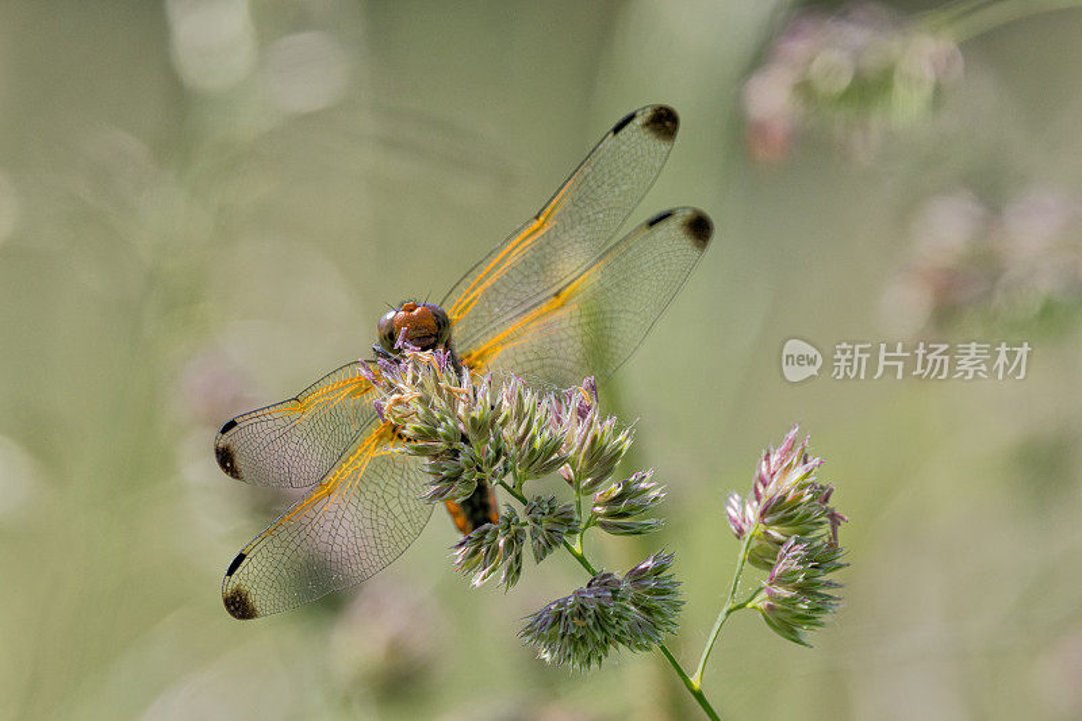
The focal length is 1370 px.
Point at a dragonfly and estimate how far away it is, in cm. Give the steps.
Position in the image: (486, 329)
Opposite edges: (222, 593), (676, 130)
Size in the image = √((676 - 222)² + (593 - 130)²) = 648 px
Physical size ≈ 5.4 cm
Depth = focal length × physical size / size in the image = 1370 × 5.4 / 648 = 11.4 cm
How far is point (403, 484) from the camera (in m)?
0.104
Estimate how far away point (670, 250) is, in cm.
11.7
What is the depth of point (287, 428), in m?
0.104
